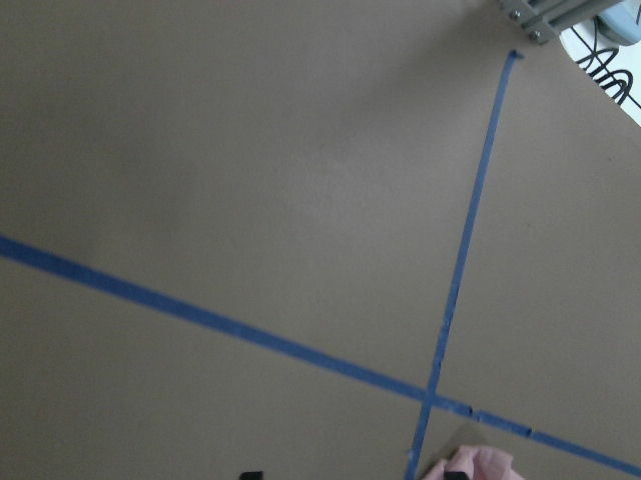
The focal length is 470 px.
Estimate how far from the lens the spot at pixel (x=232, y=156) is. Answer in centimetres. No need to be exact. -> 30 cm
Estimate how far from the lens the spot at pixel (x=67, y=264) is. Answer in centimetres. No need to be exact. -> 24 cm
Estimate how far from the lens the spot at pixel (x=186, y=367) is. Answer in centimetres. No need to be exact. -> 27 cm
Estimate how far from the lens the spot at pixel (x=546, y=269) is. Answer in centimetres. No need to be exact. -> 45 cm
